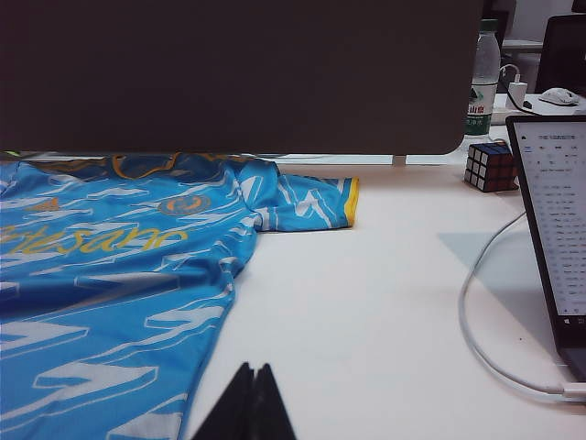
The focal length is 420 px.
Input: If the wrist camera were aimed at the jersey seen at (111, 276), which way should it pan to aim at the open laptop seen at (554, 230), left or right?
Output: right
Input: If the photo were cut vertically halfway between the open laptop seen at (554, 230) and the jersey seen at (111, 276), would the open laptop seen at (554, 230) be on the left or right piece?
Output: right
